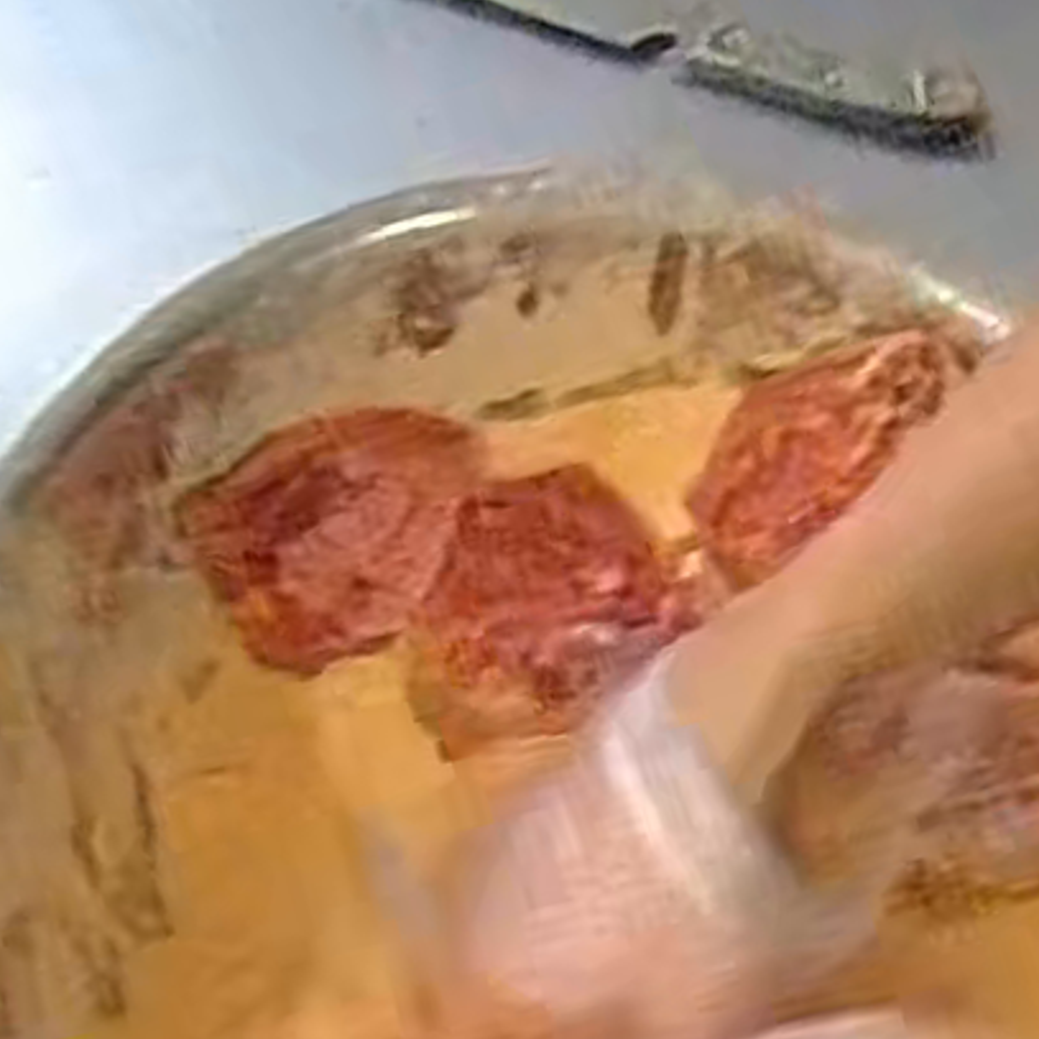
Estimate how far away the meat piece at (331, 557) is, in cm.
54.8
